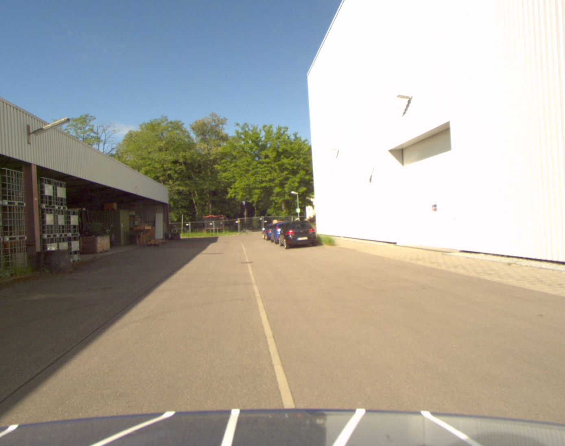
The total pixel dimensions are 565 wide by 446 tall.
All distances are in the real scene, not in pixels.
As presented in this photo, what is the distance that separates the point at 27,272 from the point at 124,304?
654 centimetres

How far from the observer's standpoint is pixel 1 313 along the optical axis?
6759 millimetres

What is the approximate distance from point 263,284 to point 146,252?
14.3 metres

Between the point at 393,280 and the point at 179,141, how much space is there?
54854 mm

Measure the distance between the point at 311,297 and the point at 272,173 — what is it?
41880 millimetres

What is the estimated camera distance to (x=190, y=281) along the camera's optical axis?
34.5 ft

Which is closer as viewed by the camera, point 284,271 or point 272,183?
point 284,271

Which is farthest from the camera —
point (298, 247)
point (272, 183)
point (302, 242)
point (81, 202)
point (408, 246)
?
point (272, 183)

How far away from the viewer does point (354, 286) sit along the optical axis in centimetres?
902

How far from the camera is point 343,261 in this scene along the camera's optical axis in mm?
14032

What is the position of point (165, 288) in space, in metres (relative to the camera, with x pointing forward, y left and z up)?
(9.32, 3.10, -1.71)

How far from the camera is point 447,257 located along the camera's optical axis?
1293cm

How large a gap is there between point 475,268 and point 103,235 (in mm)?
21026

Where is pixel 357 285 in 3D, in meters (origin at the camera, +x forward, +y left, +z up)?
(9.26, -1.71, -1.50)

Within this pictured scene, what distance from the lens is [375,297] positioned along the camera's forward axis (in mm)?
7793

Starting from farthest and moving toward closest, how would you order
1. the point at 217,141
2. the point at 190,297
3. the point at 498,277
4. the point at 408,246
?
the point at 217,141, the point at 408,246, the point at 498,277, the point at 190,297

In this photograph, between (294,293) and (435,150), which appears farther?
(435,150)

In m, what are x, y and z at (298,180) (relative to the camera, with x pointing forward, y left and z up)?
(47.64, -1.61, 5.35)

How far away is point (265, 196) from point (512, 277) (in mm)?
44740

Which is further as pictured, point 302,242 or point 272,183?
point 272,183

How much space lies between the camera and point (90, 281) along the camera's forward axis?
10.7m

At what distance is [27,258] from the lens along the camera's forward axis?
1194cm

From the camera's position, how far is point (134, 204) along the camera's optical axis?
37954 mm
